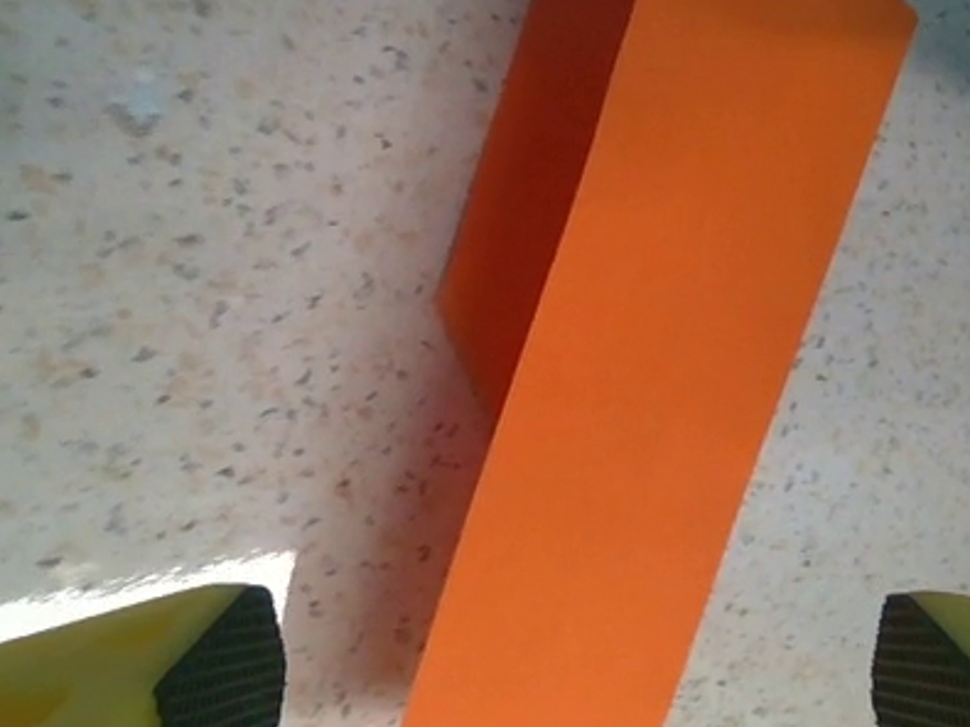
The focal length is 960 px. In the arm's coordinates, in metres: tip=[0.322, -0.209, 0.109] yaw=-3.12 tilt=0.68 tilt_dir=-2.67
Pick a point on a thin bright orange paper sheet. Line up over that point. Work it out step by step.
Thin bright orange paper sheet: at (708, 55)
Spot straight below the gripper: (257, 385)
Error right in the picture ≈ 0.076 m
Error up in the picture ≈ 0.058 m
Picture right, in the arm's axes = (cos(yaw), sin(yaw)) = (cos(-3.12), sin(-3.12)) = (-1.000, -0.022)
Picture up, in the arm's axes = (-sin(yaw), cos(yaw)) = (0.022, -1.000)
Move = error right × picture right + error up × picture up = 0.076 × (-1.000, -0.022) + 0.058 × (0.022, -1.000) = (-0.075, -0.060) m
New position = tip + move = (0.322, -0.209) + (-0.075, -0.060) = (0.247, -0.269) m
Length of the move = √((-0.075)² + (-0.060)²) = 0.096 m
Lined up before the move (within 0.02 m)? 0.096 ≥ 0.02, so no
